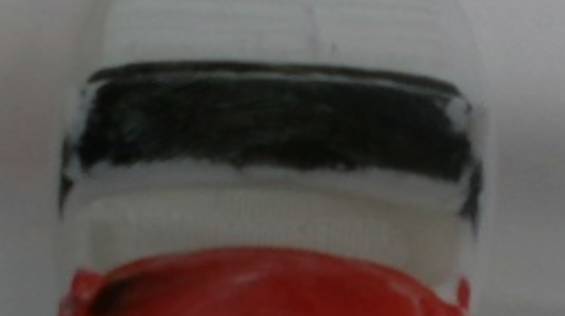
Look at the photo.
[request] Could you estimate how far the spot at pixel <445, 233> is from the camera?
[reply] 11.3 cm.
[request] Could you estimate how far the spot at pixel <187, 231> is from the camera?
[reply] 10.6 cm.
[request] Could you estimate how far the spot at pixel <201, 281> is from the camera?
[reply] 10.2 cm.
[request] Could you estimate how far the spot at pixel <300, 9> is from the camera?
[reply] 11.3 cm.
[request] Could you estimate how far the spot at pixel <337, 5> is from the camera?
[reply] 11.4 cm.
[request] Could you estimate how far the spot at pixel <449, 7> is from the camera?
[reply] 13.2 cm.
